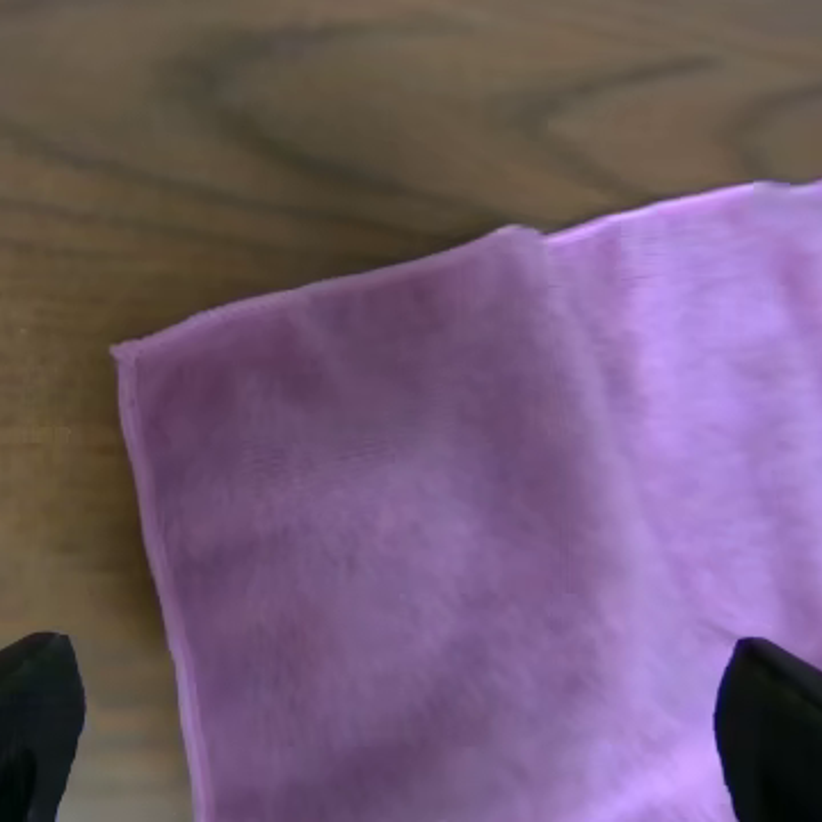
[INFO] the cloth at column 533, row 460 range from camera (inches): 9
